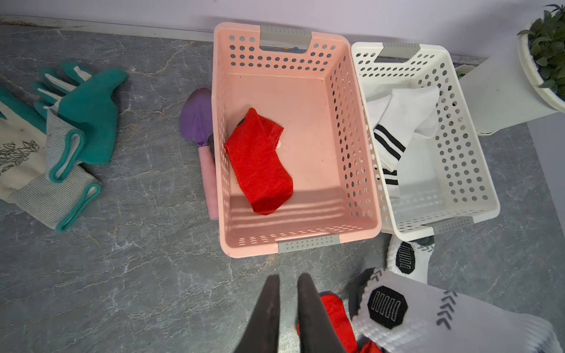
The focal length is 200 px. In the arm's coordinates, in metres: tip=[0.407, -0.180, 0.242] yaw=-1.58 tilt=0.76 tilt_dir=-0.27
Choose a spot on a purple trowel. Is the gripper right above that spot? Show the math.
Purple trowel: at (197, 130)
Going straight down, the gripper lands at: (256, 253)
Offset right in the picture ≈ -0.089 m
Offset up in the picture ≈ 0.163 m
Picture right, in the arm's axes = (cos(yaw), sin(yaw)) = (cos(-1.58), sin(-1.58)) = (-0.009, -1.000)
Picture up, in the arm's axes = (-sin(yaw), cos(yaw)) = (1.000, -0.009)
Move = offset right × picture right + offset up × picture up = -0.089 × (-0.009, -1.000) + 0.163 × (1.000, -0.009) = (0.164, 0.088) m
Target = tip + move = (0.407, -0.180) + (0.164, 0.088) = (0.571, -0.092) m
Distance to move = √(0.164² + 0.088²) = 0.186 m
Lined up (within 0.02 m)? 0.186 ≥ 0.02, so no
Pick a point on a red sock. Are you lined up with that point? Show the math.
Red sock: at (263, 178)
Going straight down, the gripper lands at: (256, 253)
Offset right in the picture ≈ 0.014 m
Offset up in the picture ≈ 0.097 m
Picture right, in the arm's axes = (cos(yaw), sin(yaw)) = (cos(-1.58), sin(-1.58)) = (-0.009, -1.000)
Picture up, in the arm's axes = (-sin(yaw), cos(yaw)) = (1.000, -0.009)
Move = offset right × picture right + offset up × picture up = 0.014 × (-0.009, -1.000) + 0.097 × (1.000, -0.009) = (0.097, -0.015) m
Target = tip + move = (0.407, -0.180) + (0.097, -0.015) = (0.504, -0.195) m
Distance to move = √(0.097² + (-0.015)²) = 0.098 m
Lined up (within 0.02 m)? 0.098 ≥ 0.02, so no
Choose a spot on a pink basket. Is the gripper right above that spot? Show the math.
Pink basket: at (301, 90)
Going straight down, the gripper lands at: (256, 253)
Offset right in the picture ≈ 0.084 m
Offset up in the picture ≈ 0.265 m
Picture right, in the arm's axes = (cos(yaw), sin(yaw)) = (cos(-1.58), sin(-1.58)) = (-0.009, -1.000)
Picture up, in the arm's axes = (-sin(yaw), cos(yaw)) = (1.000, -0.009)
Move = offset right × picture right + offset up × picture up = 0.084 × (-0.009, -1.000) + 0.265 × (1.000, -0.009) = (0.264, -0.086) m
Target = tip + move = (0.407, -0.180) + (0.264, -0.086) = (0.671, -0.266) m
Distance to move = √(0.264² + (-0.086)²) = 0.278 m
Lined up (within 0.02 m)? 0.278 ≥ 0.02, so no
